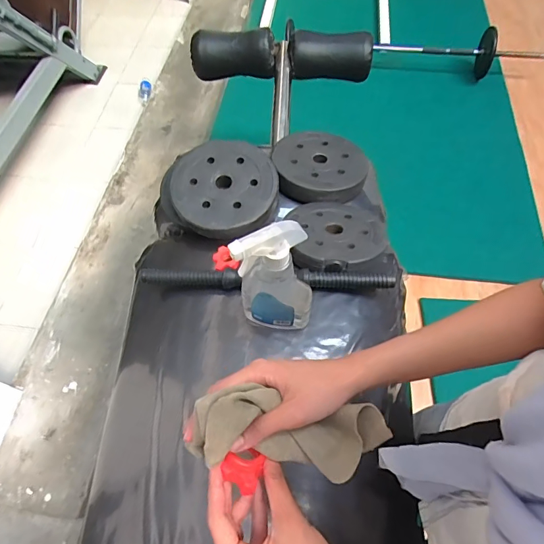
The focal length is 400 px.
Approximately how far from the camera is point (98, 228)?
149.3 cm

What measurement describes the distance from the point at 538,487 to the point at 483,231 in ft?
6.30

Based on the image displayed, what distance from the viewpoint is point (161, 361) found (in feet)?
1.96

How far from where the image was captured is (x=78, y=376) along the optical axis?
46.78 inches

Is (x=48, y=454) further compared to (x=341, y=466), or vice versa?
(x=48, y=454)

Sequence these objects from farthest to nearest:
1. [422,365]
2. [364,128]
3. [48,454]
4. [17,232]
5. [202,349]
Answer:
[17,232] → [364,128] → [48,454] → [202,349] → [422,365]

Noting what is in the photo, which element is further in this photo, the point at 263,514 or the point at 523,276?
the point at 523,276

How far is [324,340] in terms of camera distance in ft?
1.96

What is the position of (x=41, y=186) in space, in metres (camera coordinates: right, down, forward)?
(-1.113, -0.415, 1.943)

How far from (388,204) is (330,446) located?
4.884 ft

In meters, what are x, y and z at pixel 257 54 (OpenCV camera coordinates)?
(-0.038, -0.578, 1.070)

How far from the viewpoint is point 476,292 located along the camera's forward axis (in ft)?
4.48

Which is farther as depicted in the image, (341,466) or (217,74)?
(217,74)

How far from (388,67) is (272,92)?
2.639ft

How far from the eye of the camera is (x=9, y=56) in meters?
1.74

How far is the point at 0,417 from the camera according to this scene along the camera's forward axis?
1.13 m

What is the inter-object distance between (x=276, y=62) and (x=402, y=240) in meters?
0.94

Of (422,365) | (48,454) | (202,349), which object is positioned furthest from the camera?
(48,454)

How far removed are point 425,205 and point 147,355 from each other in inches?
59.04

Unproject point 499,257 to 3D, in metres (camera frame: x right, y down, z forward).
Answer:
(1.067, -0.066, 1.885)

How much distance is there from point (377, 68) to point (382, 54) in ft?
0.17

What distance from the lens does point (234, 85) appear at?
4.051ft

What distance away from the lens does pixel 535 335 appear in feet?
1.11
